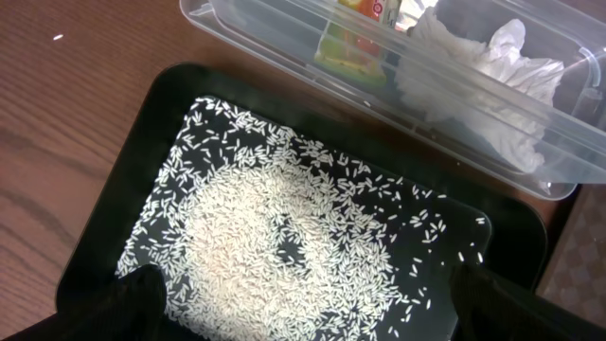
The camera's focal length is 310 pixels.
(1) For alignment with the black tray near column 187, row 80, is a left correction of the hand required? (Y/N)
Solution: Y
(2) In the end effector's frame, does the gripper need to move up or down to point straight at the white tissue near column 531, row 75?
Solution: up
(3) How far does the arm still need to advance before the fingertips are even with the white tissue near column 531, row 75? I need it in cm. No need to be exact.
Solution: 14 centimeters
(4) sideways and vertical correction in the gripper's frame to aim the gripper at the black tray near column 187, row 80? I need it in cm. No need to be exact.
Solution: left 8 centimeters and up 3 centimeters
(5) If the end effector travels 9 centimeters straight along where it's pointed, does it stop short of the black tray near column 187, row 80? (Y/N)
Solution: Y
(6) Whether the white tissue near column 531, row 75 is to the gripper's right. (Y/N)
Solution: Y
